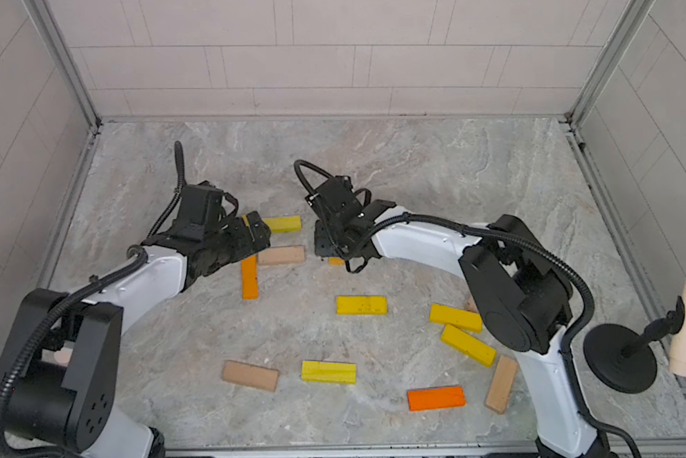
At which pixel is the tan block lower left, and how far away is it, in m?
(246, 374), 0.845 m
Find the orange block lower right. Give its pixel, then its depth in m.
(418, 398), 0.825 m
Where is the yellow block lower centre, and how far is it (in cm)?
(342, 372), 84.8 cm
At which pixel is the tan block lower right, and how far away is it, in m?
(502, 382), 0.836 m
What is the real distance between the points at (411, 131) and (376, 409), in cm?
63.2
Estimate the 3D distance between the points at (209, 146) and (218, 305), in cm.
39.2
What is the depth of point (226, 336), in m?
0.890
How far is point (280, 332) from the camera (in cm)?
90.0
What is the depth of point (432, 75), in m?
1.181
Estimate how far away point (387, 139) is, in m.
1.201
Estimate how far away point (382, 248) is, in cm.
71.1
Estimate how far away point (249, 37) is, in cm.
109.1
